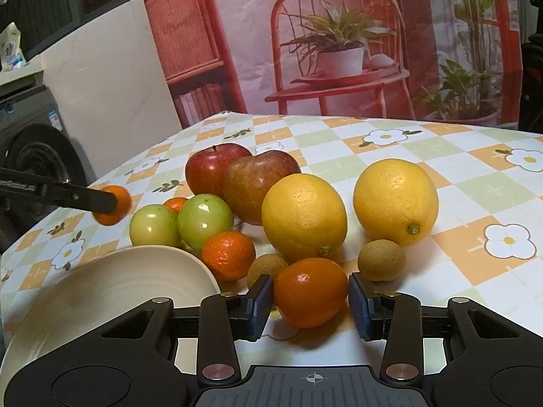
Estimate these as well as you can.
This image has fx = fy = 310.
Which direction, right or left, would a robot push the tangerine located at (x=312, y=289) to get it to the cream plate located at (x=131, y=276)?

left

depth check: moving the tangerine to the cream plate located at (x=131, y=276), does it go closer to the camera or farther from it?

farther

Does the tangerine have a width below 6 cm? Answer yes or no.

yes

